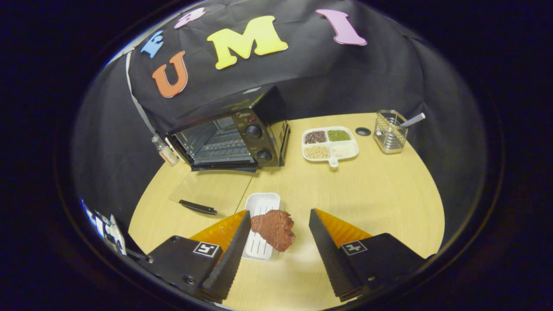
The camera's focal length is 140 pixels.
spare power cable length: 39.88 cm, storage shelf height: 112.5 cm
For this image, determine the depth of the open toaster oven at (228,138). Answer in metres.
approximately 0.519 metres
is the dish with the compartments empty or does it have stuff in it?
It has small grain-like stuff in its compartments.
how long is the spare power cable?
39.88 cm
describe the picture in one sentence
A gripper with orange and black fingers faces a wooden table holding a toaster oven, a reddish-brown lump on a white tray, a compartment dish and a wire basket, with colored letters on a black backdrop behind.
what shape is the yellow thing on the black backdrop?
a letter M
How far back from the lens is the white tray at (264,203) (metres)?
approximately 0.289 metres
